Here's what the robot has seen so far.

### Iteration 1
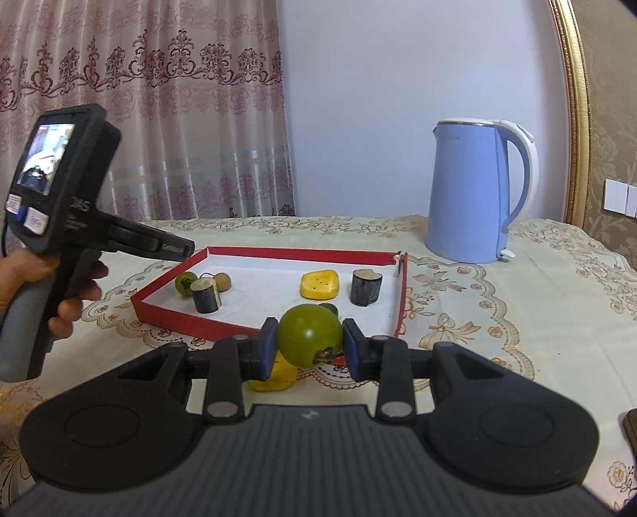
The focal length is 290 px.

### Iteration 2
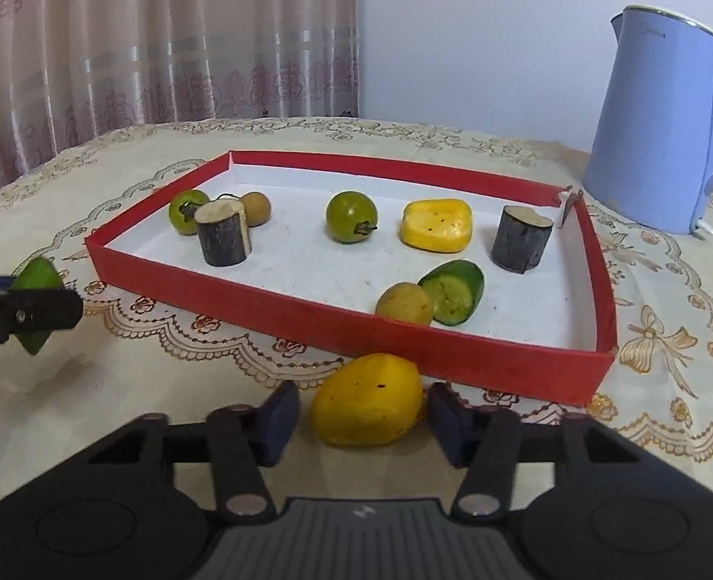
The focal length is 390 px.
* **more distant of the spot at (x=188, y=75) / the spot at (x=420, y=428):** The spot at (x=188, y=75).
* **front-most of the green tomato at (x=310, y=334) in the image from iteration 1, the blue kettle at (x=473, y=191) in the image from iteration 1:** The green tomato.
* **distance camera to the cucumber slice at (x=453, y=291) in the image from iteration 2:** 0.186 m.
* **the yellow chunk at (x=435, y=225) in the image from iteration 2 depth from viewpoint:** 0.254 m.
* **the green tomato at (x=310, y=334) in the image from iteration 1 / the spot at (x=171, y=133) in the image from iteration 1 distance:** 1.162 m.
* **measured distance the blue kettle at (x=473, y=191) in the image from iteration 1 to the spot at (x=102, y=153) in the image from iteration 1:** 0.462 m.
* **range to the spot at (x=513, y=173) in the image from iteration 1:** 0.929 m.
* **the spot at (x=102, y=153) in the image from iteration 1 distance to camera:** 0.132 m.
